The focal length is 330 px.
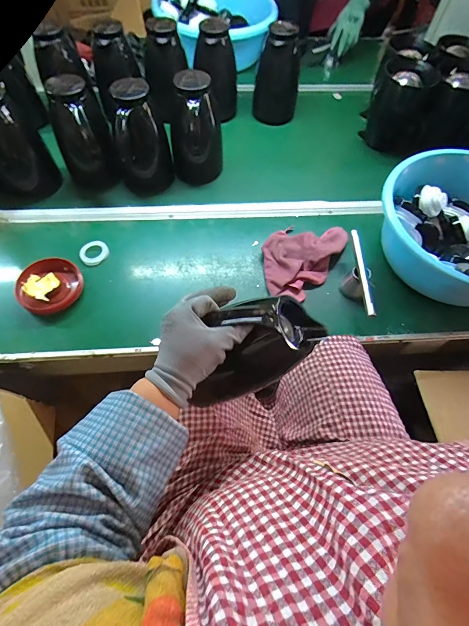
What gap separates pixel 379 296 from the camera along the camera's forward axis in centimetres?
73.5

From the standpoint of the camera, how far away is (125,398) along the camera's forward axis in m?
0.323

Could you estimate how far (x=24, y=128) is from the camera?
0.728 m

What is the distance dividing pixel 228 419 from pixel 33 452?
1.287ft

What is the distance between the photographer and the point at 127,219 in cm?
77.8

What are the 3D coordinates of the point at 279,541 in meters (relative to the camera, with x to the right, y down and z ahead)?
(0.030, 0.152, 0.220)

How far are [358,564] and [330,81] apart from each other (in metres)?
1.403

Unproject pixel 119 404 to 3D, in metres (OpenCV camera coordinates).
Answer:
(-0.111, 0.089, 0.321)

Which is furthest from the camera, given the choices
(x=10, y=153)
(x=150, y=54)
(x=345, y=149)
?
(x=345, y=149)

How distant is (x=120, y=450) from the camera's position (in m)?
0.295

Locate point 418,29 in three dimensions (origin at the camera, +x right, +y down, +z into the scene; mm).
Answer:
(692, -1064, 1244)

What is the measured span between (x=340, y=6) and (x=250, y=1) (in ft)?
0.974

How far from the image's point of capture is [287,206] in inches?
33.15

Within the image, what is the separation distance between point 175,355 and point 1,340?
1.602ft

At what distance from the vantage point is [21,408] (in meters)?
0.632

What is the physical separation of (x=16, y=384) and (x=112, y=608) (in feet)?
2.665

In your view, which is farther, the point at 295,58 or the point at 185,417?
the point at 295,58

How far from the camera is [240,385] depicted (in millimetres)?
466

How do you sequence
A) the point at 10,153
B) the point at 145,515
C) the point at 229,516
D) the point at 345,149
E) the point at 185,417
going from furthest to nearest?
the point at 345,149 > the point at 10,153 > the point at 185,417 > the point at 145,515 > the point at 229,516

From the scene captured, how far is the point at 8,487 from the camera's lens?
0.453 metres

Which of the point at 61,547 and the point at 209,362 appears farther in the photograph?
the point at 209,362

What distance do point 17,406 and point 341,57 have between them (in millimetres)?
1341
